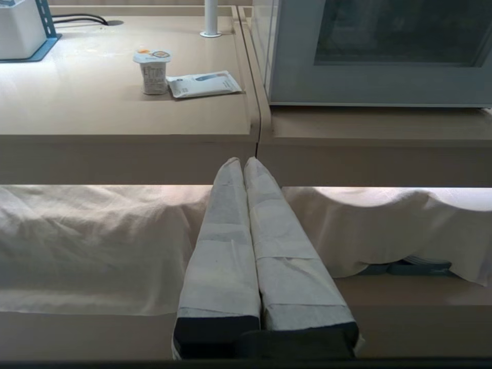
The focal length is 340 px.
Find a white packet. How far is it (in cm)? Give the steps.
Location: (212, 83)
Edges: (170, 87), (235, 81)
Span in pixels = √((235 - 170)² + (87 - 81)²) = 65 px
Real span ≈ 12.0 cm
Distance from the camera = focal length · real span / span in pixels = 340 · 12.0 / 65 = 62.8 cm
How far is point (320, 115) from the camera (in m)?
0.533
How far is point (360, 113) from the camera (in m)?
0.540
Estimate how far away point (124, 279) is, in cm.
82.2
